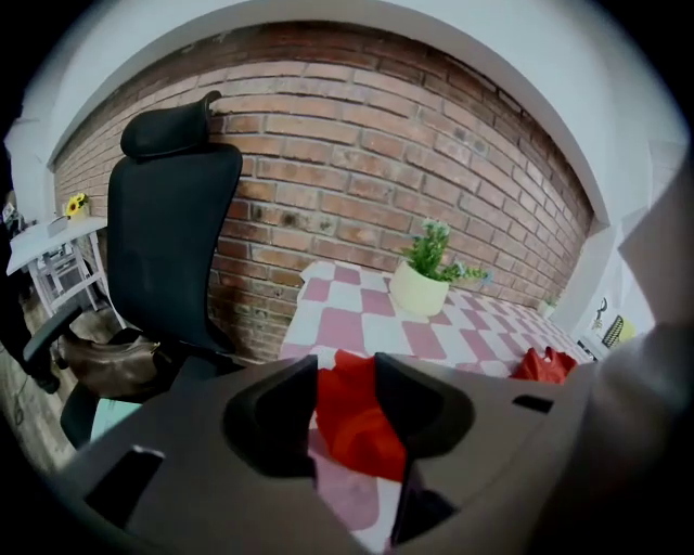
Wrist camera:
Q1. If you measured straight from the spot at column 264, row 311 to the potted plant at column 418, row 289 with a ruler, what would you get? A rough figure will do.
A1. 49 centimetres

Q2. Straight-line distance, the spot at column 441, row 236 to the spot at column 266, row 139? A rough figure will do.
A2. 47 centimetres

Q3. Which is further into the scene, the spot at column 425, row 177 or the potted plant at column 418, row 289?
A3. The spot at column 425, row 177

Q4. How far is the spot at column 396, row 160 from where the picture was taken? A rough figure will do.
A4. 35 centimetres

Q5. Estimate depth: the spot at column 441, row 236. A rough figure will do.
A5. 28 centimetres

